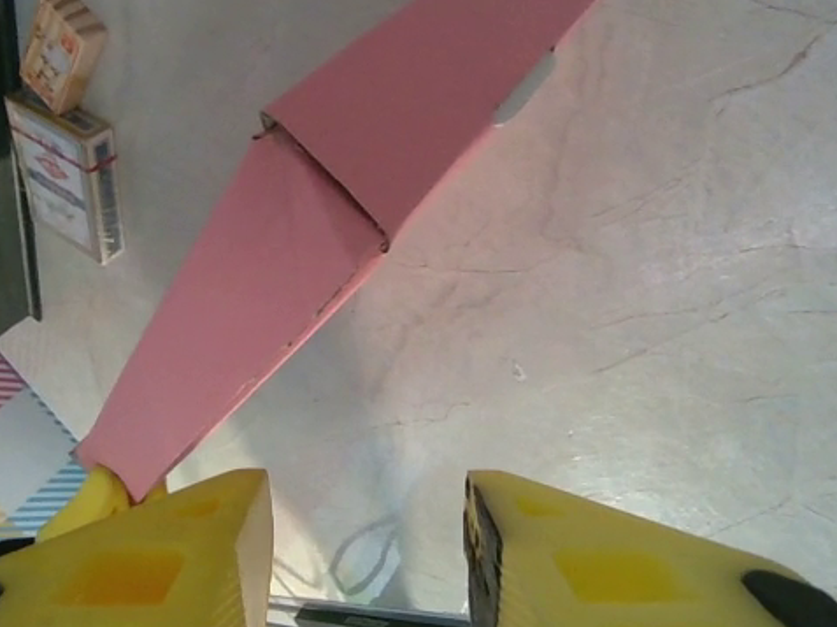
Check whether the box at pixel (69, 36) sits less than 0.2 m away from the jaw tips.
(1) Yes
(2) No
2
